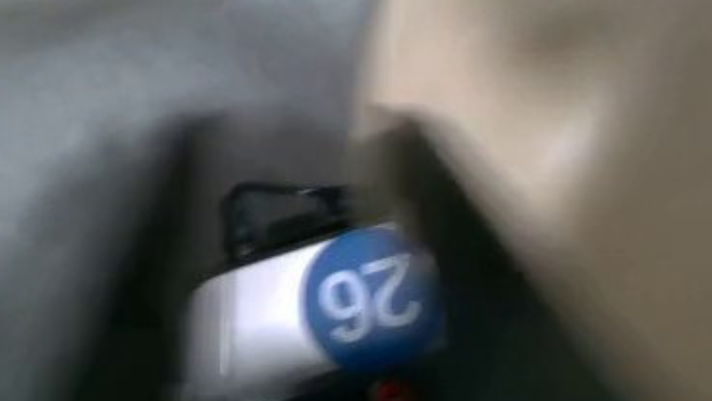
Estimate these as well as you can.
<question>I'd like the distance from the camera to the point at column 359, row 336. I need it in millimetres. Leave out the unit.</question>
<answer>462</answer>
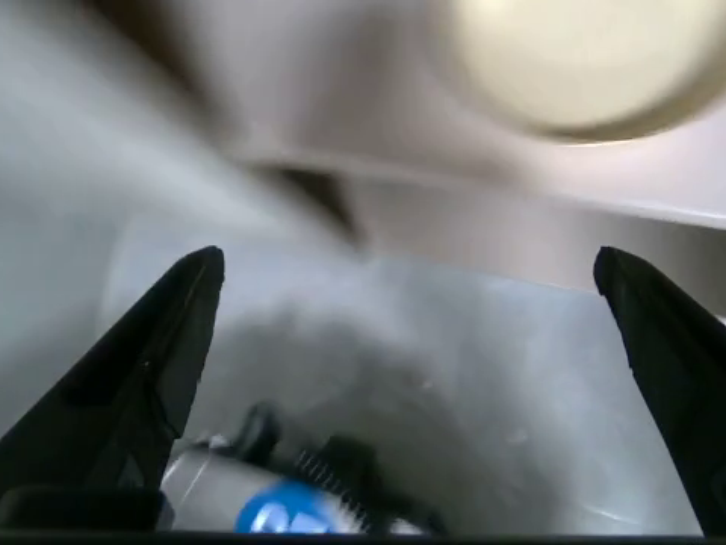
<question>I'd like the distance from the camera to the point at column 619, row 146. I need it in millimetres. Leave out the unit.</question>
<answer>245</answer>
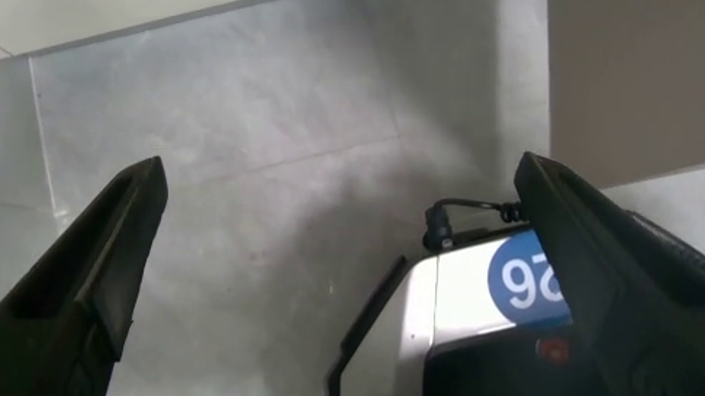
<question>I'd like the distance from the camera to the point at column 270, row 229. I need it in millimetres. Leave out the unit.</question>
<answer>741</answer>
